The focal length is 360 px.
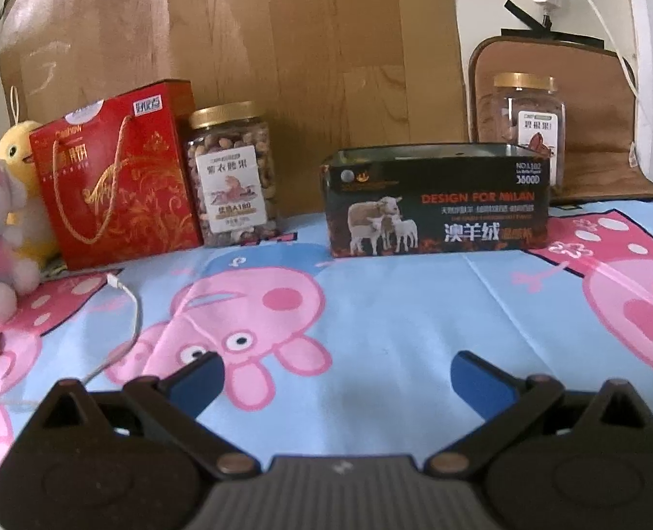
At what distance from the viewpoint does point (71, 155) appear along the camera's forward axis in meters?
0.329

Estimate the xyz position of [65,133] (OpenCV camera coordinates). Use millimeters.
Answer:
(-304, -153, 318)

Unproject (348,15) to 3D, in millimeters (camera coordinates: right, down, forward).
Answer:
(26, -338, 404)

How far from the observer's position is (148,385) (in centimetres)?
8.7

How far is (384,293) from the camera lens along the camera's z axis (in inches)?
10.06

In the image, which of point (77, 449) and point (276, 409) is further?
point (276, 409)

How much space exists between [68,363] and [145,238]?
0.206 metres

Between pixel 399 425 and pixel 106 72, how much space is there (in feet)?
1.874

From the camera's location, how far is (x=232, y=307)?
0.864ft

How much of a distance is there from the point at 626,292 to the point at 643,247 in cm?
10.7

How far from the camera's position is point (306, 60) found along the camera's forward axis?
17.07 inches

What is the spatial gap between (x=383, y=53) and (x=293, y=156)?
0.637ft

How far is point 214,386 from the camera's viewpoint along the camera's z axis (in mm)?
123

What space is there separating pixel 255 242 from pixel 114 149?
0.642ft

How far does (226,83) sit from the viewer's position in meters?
0.441

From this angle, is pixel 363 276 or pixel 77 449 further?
pixel 363 276

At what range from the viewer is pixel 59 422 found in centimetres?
6.7

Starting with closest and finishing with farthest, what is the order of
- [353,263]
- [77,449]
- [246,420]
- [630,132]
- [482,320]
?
[77,449]
[246,420]
[482,320]
[353,263]
[630,132]

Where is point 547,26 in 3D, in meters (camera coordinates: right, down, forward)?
(0.345, -0.384, 0.401)

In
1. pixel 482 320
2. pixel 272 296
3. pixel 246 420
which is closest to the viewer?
pixel 246 420

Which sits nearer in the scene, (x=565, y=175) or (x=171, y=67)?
(x=171, y=67)

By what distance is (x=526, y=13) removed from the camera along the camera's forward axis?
0.395 meters

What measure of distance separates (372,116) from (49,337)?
0.469m
